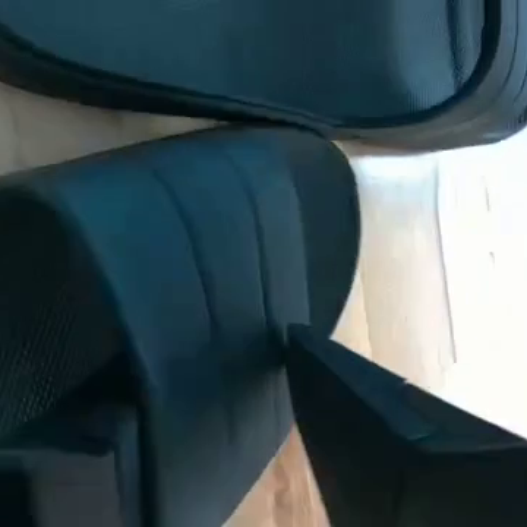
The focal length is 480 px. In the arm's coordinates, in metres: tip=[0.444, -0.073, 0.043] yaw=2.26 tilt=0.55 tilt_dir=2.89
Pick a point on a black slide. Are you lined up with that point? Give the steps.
Black slide: pixel (406, 73)
Going straight down, the gripper lands at: (240, 344)
Error right in the picture ≈ 0.077 m
Error up in the picture ≈ 0.079 m
Picture right, in the arm's axes = (cos(yaw), sin(yaw)) = (cos(2.26), sin(2.26)) = (-0.636, 0.772)
Picture up, in the arm's axes = (-sin(yaw), cos(yaw)) = (-0.772, -0.636)
Move = error right × picture right + error up × picture up = 0.077 × (-0.636, 0.772) + 0.079 × (-0.772, -0.636) = (-0.110, 0.009) m
Target = tip + move = (0.444, -0.073) + (-0.110, 0.009) = (0.334, -0.064) m
Distance to move = √((-0.110)² + 0.009²) = 0.110 m
Lined up (within 0.02 m)? 0.110 ≥ 0.02, so no
